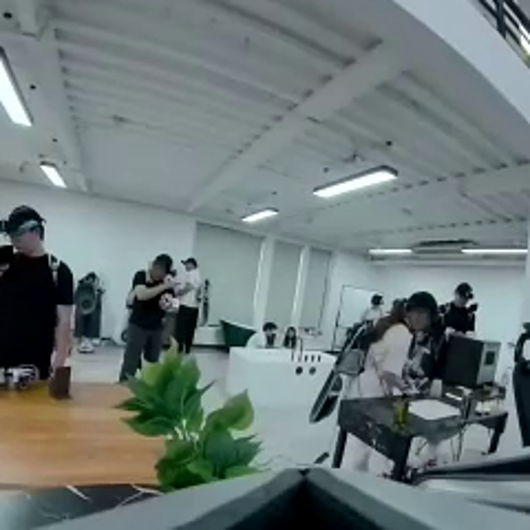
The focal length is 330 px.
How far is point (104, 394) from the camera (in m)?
1.549
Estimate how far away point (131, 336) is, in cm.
318.7
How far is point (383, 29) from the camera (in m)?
1.244
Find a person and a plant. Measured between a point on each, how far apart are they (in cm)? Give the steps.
Person: pixel (18, 308), depth ≈ 149.2 cm
Plant: pixel (186, 420), depth ≈ 47.1 cm
Offset in the image plane ≈ 139.7 cm
Depth offset = 149.2 − 47.1 = 102.1 cm
Total distance = √(offset in the image plane² + depth offset²) = √(139.7² + 102.1²) = 173.0 cm
